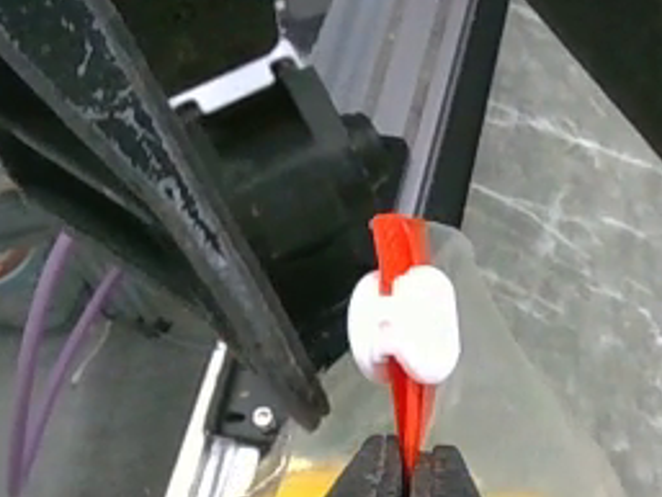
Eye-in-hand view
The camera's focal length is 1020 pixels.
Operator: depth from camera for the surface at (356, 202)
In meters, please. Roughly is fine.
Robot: Approximately 0.46 meters
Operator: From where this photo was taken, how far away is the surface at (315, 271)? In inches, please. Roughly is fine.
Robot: Approximately 19 inches
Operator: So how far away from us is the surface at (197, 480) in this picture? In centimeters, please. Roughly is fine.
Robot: Approximately 52 centimeters
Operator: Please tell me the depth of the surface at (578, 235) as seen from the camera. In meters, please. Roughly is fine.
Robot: Approximately 0.56 meters
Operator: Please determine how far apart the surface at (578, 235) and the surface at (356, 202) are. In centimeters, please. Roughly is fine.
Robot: Approximately 16 centimeters
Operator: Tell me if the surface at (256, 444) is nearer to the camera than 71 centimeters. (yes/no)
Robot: Yes
